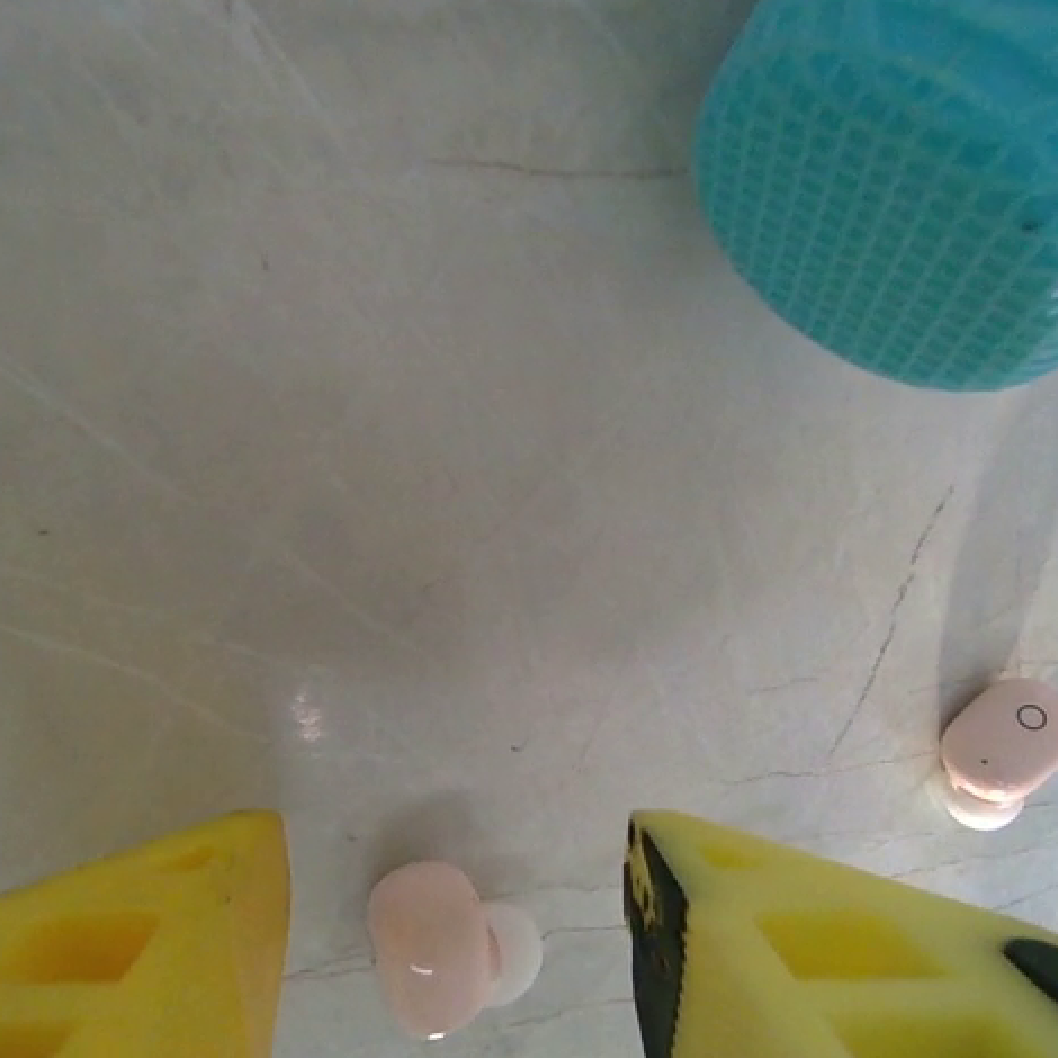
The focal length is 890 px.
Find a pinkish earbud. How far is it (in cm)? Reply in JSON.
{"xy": [444, 951], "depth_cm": 10.7}
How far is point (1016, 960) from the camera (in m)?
0.061
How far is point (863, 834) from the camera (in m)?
0.152
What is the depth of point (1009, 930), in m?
0.065
